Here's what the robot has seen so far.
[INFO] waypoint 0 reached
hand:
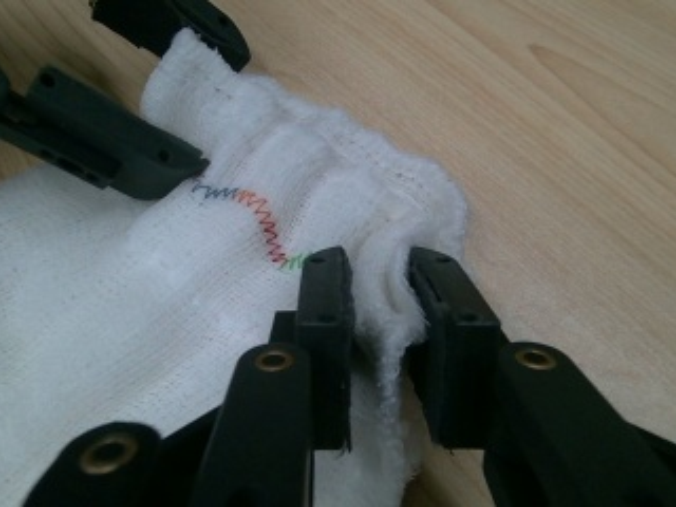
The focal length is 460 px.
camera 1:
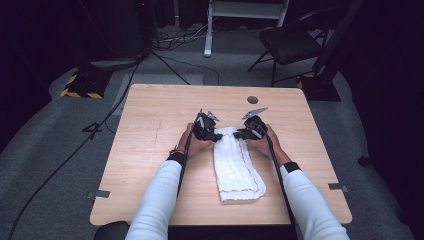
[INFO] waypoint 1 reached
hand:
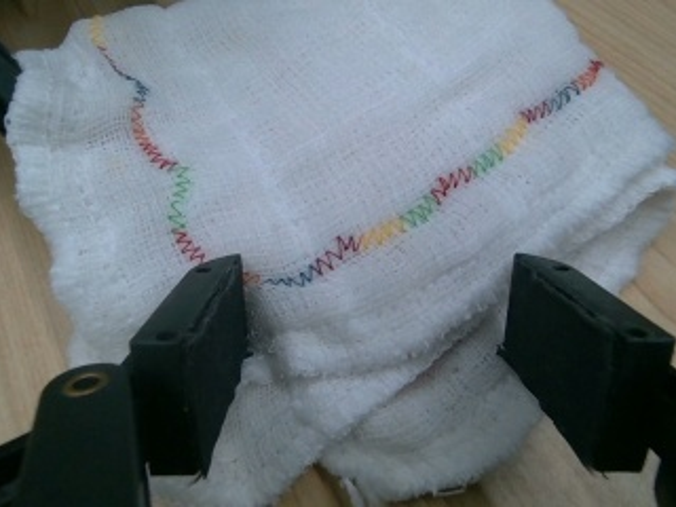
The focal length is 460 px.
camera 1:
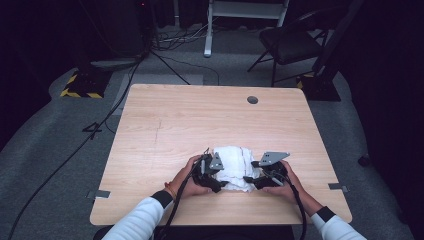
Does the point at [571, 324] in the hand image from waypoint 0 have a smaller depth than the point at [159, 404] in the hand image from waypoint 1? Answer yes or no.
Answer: No.
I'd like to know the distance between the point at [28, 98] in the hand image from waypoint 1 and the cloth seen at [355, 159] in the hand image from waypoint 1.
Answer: 69 mm.
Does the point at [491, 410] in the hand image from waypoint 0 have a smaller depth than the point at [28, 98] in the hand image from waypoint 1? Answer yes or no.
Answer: Yes.
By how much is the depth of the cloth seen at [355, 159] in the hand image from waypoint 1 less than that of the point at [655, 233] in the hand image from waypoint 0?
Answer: 25 mm.
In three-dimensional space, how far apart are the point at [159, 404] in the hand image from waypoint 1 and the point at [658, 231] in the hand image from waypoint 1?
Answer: 130 mm.
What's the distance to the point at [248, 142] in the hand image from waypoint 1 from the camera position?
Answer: 97 mm.
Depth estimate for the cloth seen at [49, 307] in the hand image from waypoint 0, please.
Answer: 92 mm.
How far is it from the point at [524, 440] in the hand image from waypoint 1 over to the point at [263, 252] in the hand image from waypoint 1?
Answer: 65 mm.
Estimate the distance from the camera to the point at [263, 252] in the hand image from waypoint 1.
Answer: 88 mm.
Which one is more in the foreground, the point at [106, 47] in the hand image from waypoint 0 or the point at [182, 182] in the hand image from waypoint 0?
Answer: The point at [182, 182] in the hand image from waypoint 0.
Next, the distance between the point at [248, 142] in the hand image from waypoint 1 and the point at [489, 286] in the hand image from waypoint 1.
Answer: 57 mm.
